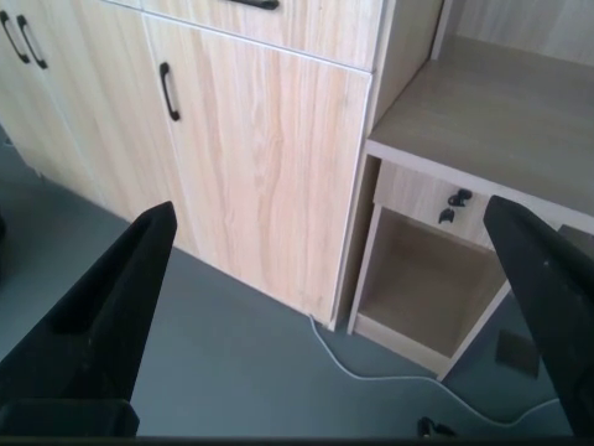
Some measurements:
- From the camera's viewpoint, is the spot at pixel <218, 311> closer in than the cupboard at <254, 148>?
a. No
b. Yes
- a.
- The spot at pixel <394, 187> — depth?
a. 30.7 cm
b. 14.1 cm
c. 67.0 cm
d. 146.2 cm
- c.
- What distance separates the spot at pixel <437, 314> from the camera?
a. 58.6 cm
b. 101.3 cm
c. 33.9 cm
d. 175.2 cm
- b.
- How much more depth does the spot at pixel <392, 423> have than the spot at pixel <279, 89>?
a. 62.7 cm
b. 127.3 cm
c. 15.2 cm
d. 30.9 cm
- d.
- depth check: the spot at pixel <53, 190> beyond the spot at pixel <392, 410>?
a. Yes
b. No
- a.
